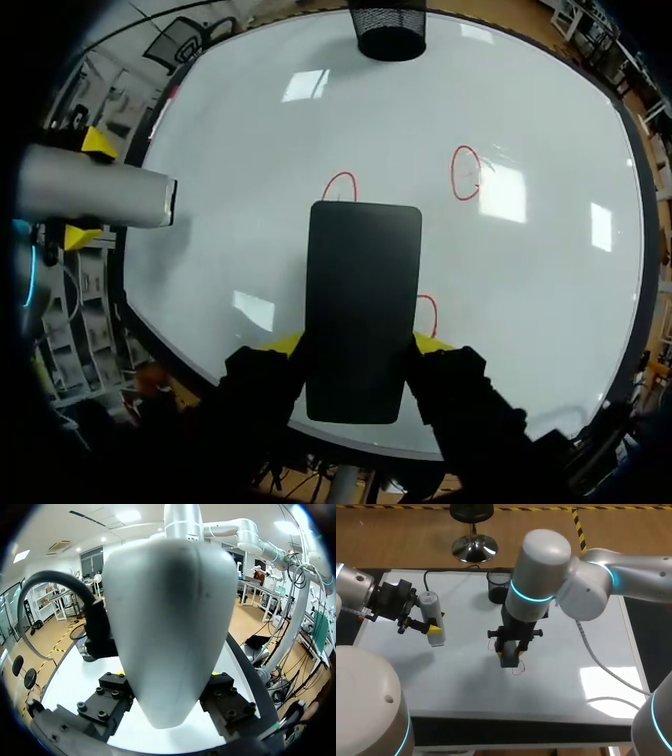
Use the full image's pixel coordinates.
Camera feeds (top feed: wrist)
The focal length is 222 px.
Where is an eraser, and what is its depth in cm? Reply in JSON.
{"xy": [364, 310], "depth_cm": 9.0}
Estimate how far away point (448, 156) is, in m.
0.164
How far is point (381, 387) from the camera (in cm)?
8.9
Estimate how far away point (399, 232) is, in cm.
8.9
